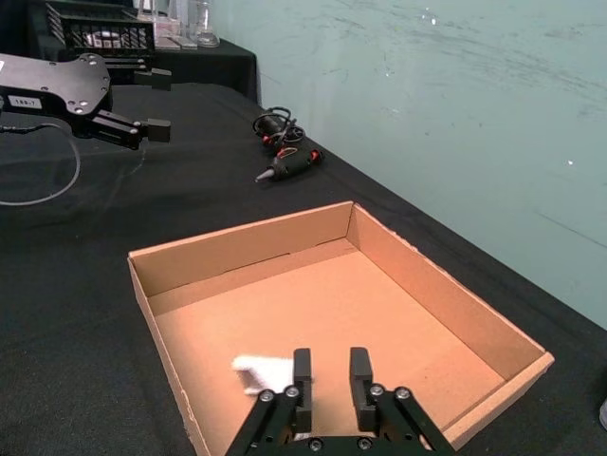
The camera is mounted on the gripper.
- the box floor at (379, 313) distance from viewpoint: 29.6 centimetres
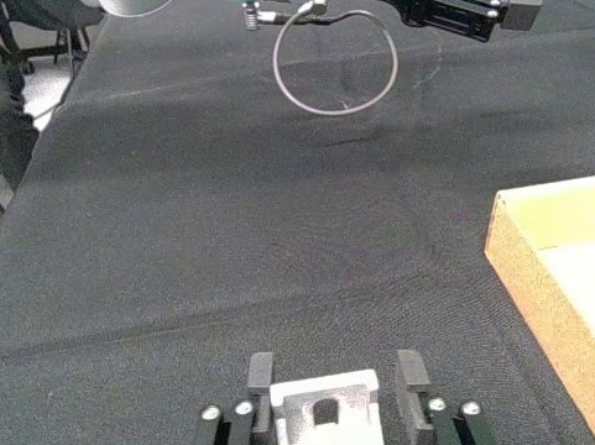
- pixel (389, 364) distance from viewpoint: 21.4 centimetres
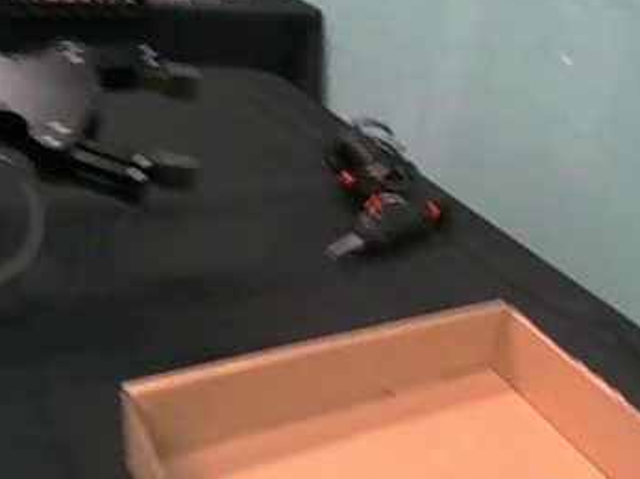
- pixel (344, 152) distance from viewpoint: 56.7 centimetres
